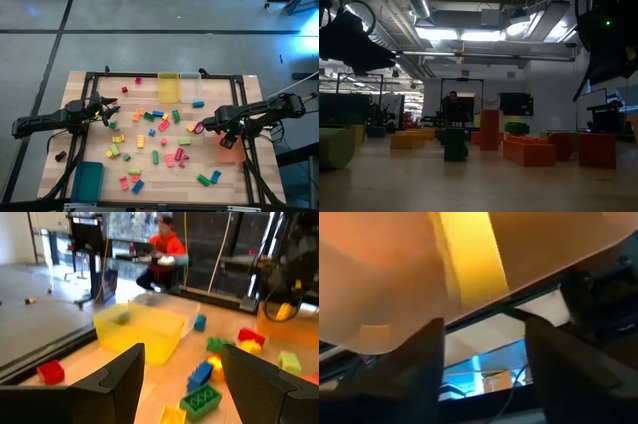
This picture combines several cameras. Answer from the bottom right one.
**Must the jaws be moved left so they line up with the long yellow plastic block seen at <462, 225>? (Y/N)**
Y

